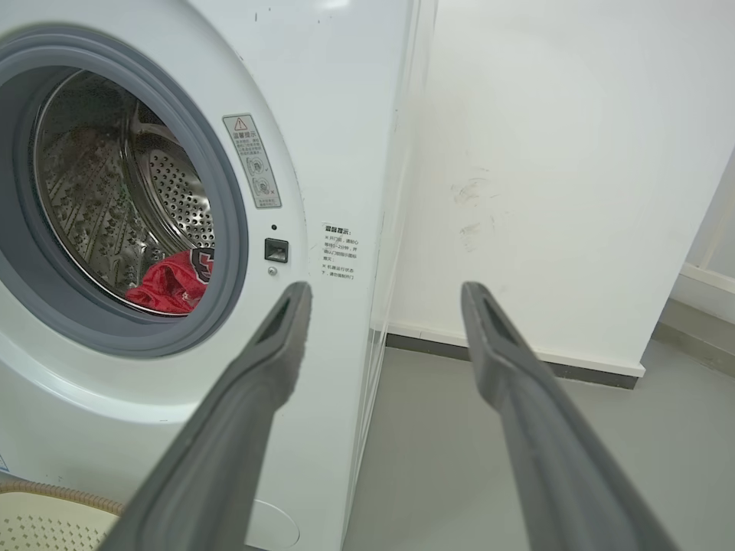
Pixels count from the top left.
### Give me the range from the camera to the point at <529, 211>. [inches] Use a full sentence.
The depth of the point at <529, 211> is 34 inches.

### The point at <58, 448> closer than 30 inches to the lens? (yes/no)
Yes.

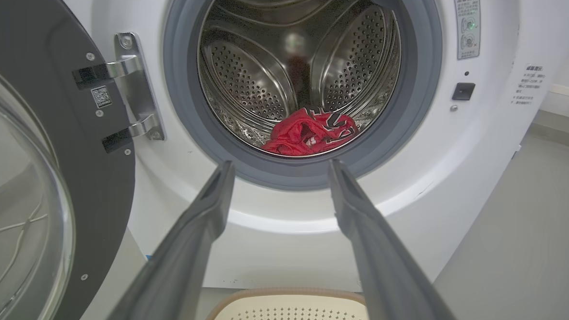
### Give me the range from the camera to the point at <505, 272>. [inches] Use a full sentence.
The depth of the point at <505, 272> is 23 inches.

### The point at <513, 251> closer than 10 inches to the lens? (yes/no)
No.

